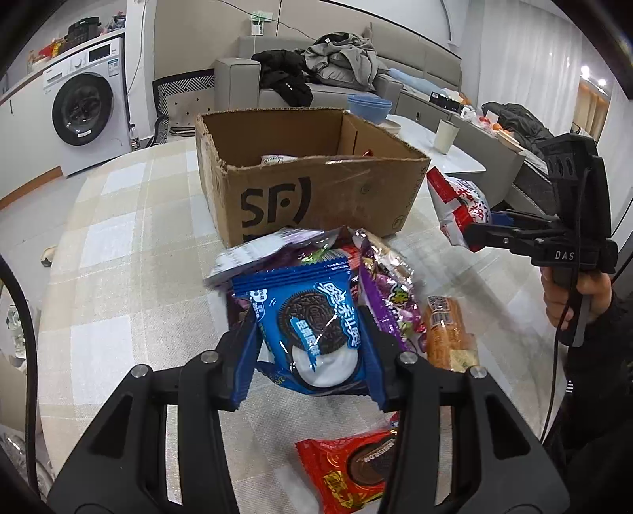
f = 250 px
Operator: Ranking the blue cookie packet at (x=304, y=307) and the cardboard box at (x=313, y=191) by distance from the camera, which comes out farther?
Robot: cardboard box
Operator: Is the blue cookie packet at (x=304, y=307) small enough across to fit a 0.02 metres opening? Return a boolean.
Robot: false
